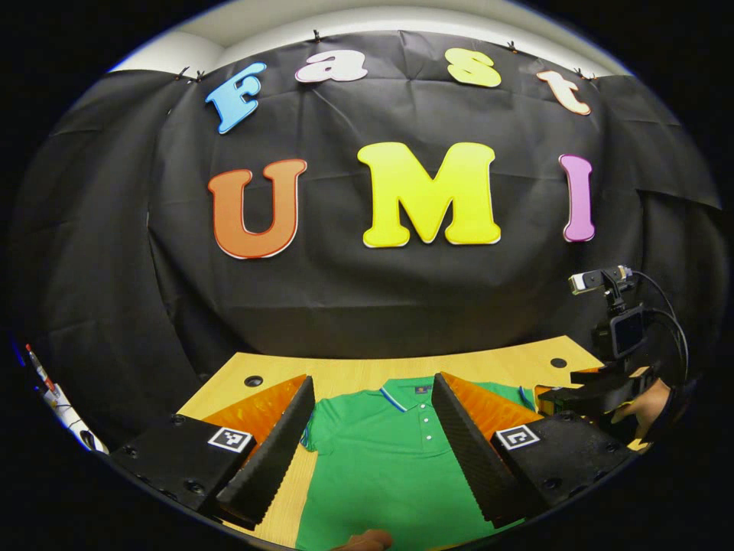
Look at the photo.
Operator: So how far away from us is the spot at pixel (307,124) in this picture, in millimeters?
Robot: around 532 millimeters
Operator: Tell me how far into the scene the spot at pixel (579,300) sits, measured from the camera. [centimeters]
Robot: around 51.1 centimeters
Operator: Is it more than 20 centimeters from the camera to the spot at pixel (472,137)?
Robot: yes
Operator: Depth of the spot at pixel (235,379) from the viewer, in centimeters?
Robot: around 54.0 centimeters
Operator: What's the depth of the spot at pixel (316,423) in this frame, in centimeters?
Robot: around 40.5 centimeters
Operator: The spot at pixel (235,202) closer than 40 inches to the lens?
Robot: yes
